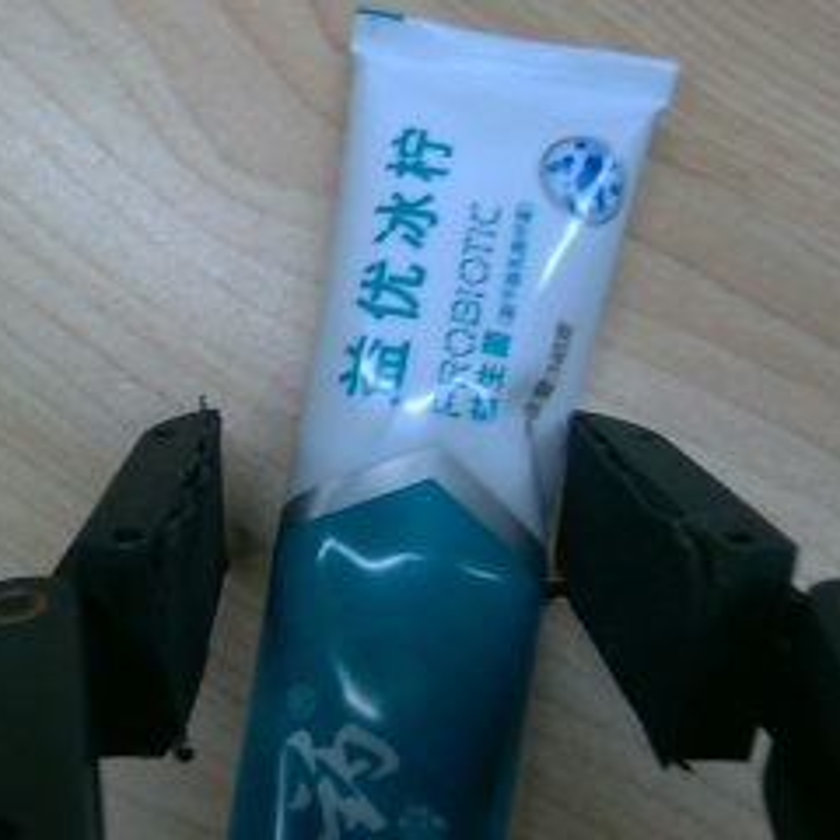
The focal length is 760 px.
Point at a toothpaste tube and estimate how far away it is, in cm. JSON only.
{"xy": [502, 124], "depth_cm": 10.2}
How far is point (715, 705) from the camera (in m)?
0.068
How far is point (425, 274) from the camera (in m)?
0.096
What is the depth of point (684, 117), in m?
0.117
